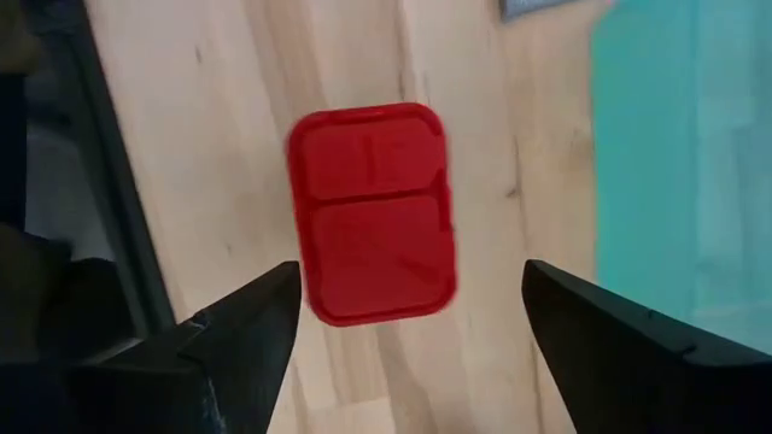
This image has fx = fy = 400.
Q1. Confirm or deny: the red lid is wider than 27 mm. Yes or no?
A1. yes

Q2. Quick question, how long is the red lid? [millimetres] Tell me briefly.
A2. I'd say 65 mm.

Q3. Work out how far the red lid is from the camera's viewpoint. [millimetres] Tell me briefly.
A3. Depth: 116 mm.

